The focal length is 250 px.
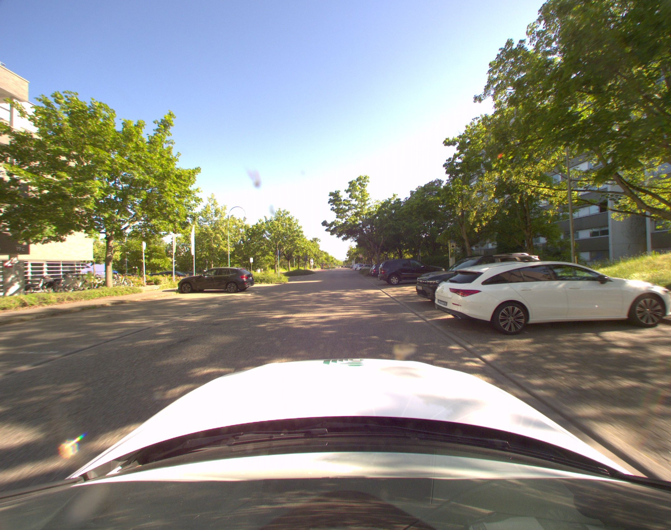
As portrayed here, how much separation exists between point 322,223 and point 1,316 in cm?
2554

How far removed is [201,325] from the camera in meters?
6.77

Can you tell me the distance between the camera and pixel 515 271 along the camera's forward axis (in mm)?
5321

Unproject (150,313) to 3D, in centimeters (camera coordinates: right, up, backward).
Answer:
(-655, -169, -868)

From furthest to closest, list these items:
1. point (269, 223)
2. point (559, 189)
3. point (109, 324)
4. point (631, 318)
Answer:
point (269, 223) > point (559, 189) > point (109, 324) > point (631, 318)

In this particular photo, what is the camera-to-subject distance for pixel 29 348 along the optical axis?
5.02m

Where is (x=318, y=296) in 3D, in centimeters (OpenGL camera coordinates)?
(-107, -158, -1233)

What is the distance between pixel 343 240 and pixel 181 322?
36559 mm

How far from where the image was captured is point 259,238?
132 ft

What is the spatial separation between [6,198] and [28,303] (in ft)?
14.8

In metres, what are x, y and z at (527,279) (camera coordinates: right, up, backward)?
(3.81, -0.32, -5.11)

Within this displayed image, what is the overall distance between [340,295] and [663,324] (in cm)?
984

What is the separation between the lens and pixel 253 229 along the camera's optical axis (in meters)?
41.3

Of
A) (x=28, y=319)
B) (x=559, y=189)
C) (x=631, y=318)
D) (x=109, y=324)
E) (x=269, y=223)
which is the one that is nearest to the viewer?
(x=631, y=318)

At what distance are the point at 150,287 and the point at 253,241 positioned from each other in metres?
27.1

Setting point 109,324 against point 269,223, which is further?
point 269,223

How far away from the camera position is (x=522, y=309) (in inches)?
203

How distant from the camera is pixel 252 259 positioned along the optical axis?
3996cm

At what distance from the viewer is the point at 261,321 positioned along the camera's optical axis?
681 cm

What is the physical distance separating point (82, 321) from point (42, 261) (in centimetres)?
2088

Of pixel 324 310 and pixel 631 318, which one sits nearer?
pixel 631 318

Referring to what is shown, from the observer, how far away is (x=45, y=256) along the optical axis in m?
20.0

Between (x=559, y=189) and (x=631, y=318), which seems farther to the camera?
(x=559, y=189)
